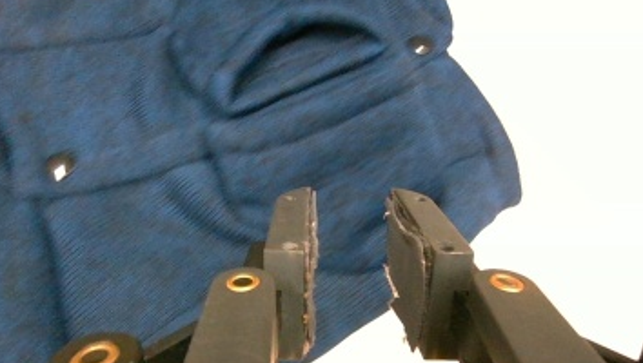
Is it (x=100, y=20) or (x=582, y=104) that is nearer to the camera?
(x=100, y=20)

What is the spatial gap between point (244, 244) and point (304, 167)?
42 mm

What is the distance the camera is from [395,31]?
19.9 centimetres

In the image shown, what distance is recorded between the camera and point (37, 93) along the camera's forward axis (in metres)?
0.176

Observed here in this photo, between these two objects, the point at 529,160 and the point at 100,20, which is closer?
the point at 100,20

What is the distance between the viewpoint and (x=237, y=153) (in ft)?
0.569

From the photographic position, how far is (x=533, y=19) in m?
0.247

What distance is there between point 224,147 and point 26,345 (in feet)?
0.355

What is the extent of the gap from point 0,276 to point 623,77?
0.343 m

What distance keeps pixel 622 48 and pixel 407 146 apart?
0.181m

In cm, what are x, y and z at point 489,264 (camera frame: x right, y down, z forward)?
(8.3, 4.1, 19.5)

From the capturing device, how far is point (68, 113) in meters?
0.174

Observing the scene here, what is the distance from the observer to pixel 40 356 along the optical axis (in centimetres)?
14.2

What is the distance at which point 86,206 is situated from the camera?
0.533 feet

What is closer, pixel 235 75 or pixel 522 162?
pixel 235 75

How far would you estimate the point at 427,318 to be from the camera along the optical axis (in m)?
0.077

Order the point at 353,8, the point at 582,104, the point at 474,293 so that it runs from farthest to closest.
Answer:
the point at 582,104
the point at 353,8
the point at 474,293

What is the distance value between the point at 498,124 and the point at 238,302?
0.544 ft

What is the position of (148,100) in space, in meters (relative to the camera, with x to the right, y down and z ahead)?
(-0.080, -0.037, 0.180)

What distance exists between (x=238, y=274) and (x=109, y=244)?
4.50 inches

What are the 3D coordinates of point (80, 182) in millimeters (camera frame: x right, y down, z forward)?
(-102, 0, 164)

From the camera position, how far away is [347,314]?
0.159 m

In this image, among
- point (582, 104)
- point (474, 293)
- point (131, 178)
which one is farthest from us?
point (582, 104)
